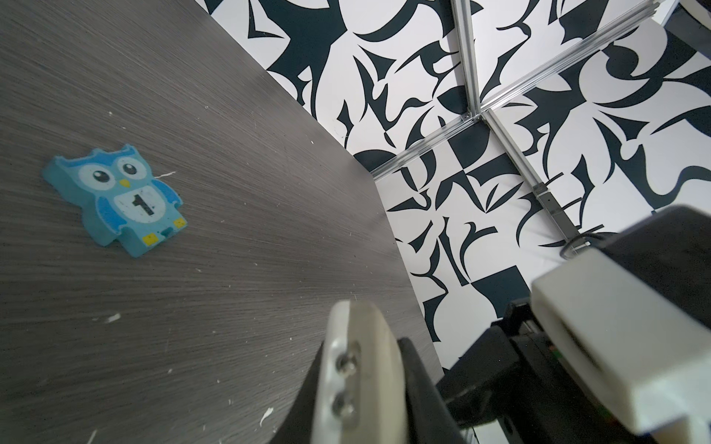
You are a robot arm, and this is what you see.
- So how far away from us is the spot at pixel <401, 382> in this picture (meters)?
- The estimated depth of the spot at pixel <401, 382> from the camera is 0.065 metres.
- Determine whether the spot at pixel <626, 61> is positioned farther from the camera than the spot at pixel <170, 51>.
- yes
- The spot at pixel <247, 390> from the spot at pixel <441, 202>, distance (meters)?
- The straight-line distance between the spot at pixel <247, 390> and the spot at pixel <441, 202> is 0.763 metres.
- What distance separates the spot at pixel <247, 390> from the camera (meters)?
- The distance between the lens and the spot at pixel <247, 390> is 0.204 metres.
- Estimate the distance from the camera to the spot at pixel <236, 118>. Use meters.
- The spot at pixel <236, 118> has a depth from the camera of 0.349 metres.
